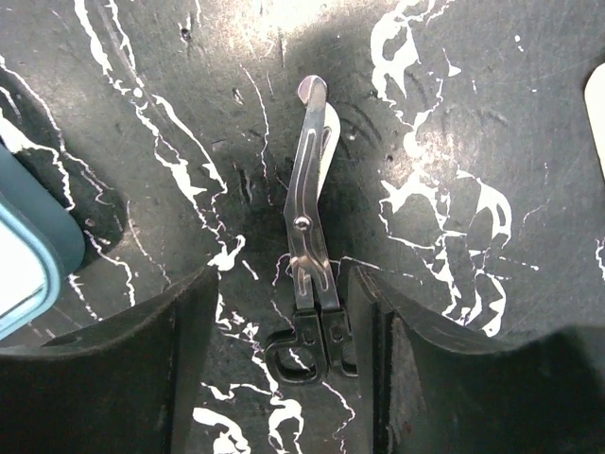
Between the spot at (470,107) and the spot at (434,323), which is nearer the lens? The nearer one is the spot at (434,323).
Is the spot at (163,319) more in the foreground than the spot at (444,45)? Yes.
How far is the spot at (300,119) from where the picture was taken? I'd say 13.8 centimeters.
Report the depth value at the spot at (271,288). 17.1 centimeters, roughly.
How far away does the spot at (36,156) sit from the point where this was shot? It's roughly 14.8 centimeters from the lens.
Estimate the real-world distance between the spot at (163,319) and the spot at (434,323). Looks like 6.4 centimeters.
How far is the spot at (271,288) to the spot at (470,107)? That's roughly 11.0 centimeters.
